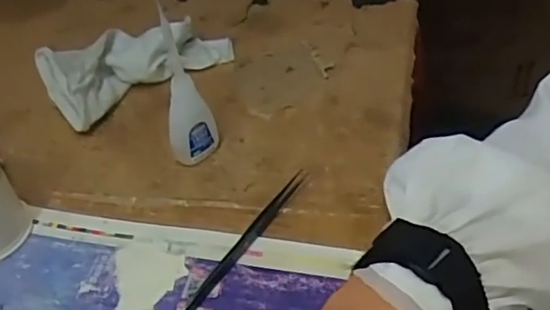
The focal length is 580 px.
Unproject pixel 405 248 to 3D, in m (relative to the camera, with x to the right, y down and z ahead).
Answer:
(0.061, 0.044, 0.272)

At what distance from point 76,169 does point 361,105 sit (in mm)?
214

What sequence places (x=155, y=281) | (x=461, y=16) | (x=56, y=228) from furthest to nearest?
(x=461, y=16)
(x=56, y=228)
(x=155, y=281)

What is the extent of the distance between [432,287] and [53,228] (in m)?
0.242

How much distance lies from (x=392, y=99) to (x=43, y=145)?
26.7 centimetres

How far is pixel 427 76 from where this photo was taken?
1415 mm

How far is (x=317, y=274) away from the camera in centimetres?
33.3

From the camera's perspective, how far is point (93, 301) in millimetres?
325

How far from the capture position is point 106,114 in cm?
44.9

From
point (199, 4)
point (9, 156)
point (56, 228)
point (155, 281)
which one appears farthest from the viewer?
point (199, 4)

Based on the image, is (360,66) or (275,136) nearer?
(275,136)

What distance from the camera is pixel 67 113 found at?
437 millimetres

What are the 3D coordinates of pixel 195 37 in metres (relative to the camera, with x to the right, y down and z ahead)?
(-0.070, -0.103, 0.509)

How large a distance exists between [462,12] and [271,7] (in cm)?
89.3

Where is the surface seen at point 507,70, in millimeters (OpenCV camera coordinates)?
(560, -202, 1442)

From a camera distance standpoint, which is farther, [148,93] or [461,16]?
[461,16]

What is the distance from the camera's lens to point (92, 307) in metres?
0.322

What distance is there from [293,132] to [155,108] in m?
0.117

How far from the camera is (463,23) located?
134.7cm

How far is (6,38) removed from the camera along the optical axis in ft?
1.784

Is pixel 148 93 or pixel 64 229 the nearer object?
pixel 64 229

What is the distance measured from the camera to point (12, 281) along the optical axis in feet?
1.109

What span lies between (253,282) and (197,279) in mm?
33
